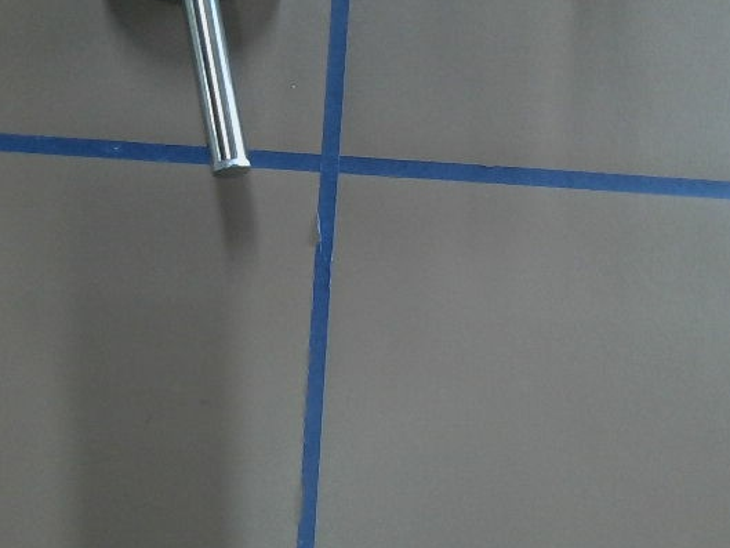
I want to know how far point (625, 68) is from point (40, 0). Report lengths in cm. Roughly is fine.
33 cm
Point (469, 265): less than 50 cm from camera?
Yes
What's the camera's distance to point (111, 61), in cm? Roughly is fine.
35 cm
Tell me how far into the scene point (254, 167) sits, measured from the camera. Report lengths in cm. Roughly is fine.
36 cm
Point (40, 0) is how far from the camera, in cm? Roughly is fine.
35 cm
What's the distance between point (562, 534) and point (254, 167), in cm? Roughly is fine.
27 cm
